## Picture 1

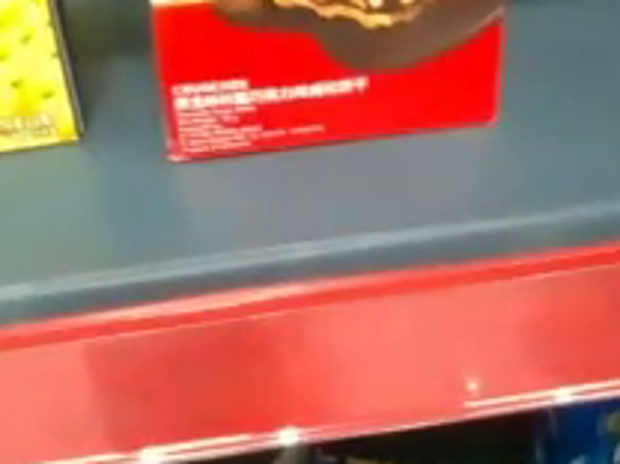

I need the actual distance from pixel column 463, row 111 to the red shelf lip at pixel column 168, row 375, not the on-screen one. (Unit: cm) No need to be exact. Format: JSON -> {"value_cm": 12}
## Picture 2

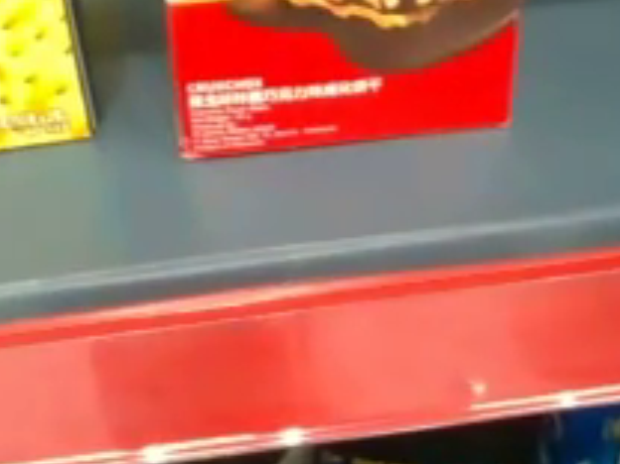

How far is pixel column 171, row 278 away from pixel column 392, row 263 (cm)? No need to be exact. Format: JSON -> {"value_cm": 6}
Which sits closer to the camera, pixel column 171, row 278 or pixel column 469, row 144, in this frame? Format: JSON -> {"value": "pixel column 171, row 278"}
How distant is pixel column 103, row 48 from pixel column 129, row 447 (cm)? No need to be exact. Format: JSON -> {"value_cm": 17}
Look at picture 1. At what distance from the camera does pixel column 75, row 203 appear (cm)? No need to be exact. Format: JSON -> {"value_cm": 28}
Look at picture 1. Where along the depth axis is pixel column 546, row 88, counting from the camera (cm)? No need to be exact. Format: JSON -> {"value_cm": 33}
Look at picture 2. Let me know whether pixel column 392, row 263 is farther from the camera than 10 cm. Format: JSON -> {"value": true}
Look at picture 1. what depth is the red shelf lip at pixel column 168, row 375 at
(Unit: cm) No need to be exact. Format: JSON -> {"value_cm": 25}
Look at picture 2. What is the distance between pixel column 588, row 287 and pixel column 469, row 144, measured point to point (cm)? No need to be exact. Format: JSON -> {"value_cm": 6}
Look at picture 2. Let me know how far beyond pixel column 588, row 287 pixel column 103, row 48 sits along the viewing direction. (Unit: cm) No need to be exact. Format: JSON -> {"value_cm": 11}
